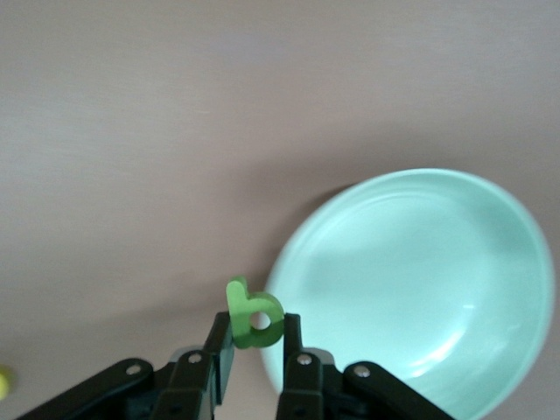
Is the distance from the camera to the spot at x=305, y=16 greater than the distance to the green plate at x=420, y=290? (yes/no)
no

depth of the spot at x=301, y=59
21.1 centimetres

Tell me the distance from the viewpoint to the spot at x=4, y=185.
20.6 centimetres

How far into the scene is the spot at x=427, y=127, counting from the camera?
22.7 centimetres

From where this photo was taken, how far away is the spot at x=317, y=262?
22.6 centimetres

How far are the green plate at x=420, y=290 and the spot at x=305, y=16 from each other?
19.9 centimetres

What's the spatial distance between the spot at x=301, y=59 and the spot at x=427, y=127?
9.5 centimetres

